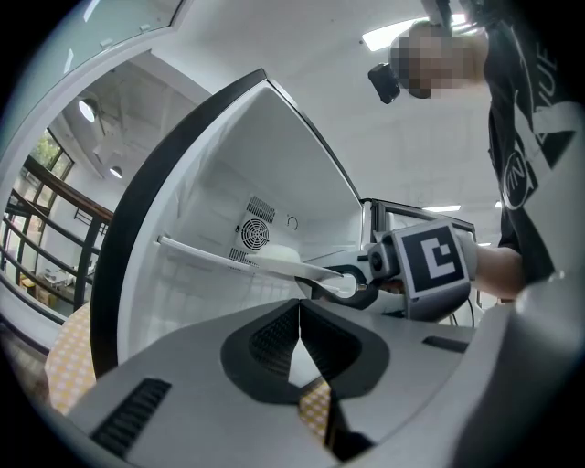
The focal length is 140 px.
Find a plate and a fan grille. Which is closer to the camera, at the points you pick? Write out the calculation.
Plate: pixel (291, 269), depth ≈ 16.5 cm
Fan grille: pixel (254, 231), depth ≈ 34.1 cm
Depths: 16.5 < 34.1
Answer: plate
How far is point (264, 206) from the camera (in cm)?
37.7
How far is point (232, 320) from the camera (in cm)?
7.1
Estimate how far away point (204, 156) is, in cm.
11.3
